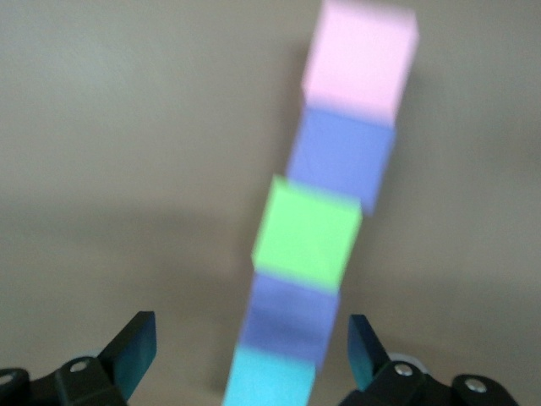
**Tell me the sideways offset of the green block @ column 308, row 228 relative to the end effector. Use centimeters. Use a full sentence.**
The left-right offset of the green block @ column 308, row 228 with respect to the end effector is 3.4 centimeters right.

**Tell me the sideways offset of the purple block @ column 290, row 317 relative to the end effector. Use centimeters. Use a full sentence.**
The left-right offset of the purple block @ column 290, row 317 with respect to the end effector is 2.2 centimeters right.

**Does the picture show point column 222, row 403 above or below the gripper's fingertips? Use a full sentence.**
Point column 222, row 403 appears below the gripper's fingertips in the picture.

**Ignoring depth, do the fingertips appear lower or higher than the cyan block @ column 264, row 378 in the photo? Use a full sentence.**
The fingertips are higher in the photo.

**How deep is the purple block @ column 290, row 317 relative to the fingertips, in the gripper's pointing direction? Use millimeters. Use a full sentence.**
In the gripper's forward direction, the gap from the tips to the purple block @ column 290, row 317 measures 61 millimeters.

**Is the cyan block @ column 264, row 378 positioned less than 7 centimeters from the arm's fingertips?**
No.

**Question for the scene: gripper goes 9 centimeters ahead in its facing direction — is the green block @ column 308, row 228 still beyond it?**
No.

